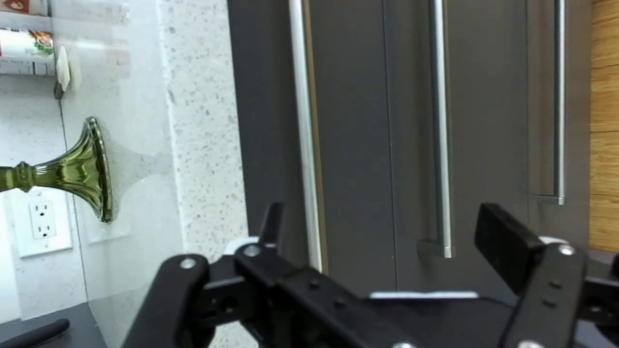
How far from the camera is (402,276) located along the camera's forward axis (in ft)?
1.092

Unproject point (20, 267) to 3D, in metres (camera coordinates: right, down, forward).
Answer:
(-0.521, 0.165, 0.636)

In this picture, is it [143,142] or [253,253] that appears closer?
[253,253]

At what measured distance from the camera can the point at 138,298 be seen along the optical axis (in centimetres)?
29.5

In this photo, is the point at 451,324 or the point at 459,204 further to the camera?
the point at 459,204

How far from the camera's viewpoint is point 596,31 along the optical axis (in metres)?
0.732

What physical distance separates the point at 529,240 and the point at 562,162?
1.662 ft

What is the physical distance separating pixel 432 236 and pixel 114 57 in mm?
323

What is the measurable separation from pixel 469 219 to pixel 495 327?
0.357 metres

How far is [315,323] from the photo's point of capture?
82 mm

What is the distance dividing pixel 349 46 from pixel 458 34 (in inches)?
6.65

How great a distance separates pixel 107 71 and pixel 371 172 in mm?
234

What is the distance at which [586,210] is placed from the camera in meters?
0.719

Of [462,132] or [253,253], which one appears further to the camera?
[462,132]

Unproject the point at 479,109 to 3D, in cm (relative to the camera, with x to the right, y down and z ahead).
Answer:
(19.6, -7.7, 41.5)

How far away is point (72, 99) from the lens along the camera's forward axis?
0.520 metres

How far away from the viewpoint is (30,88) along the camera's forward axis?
0.642 meters

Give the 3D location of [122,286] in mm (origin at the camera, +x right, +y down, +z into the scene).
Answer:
(-190, 112, 356)

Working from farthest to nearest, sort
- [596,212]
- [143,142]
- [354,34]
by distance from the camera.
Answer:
[596,212] → [354,34] → [143,142]

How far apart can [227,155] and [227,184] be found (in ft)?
0.052

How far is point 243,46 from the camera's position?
0.685 ft

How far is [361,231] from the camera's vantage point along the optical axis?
294 millimetres

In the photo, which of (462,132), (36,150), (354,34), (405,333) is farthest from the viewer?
(36,150)
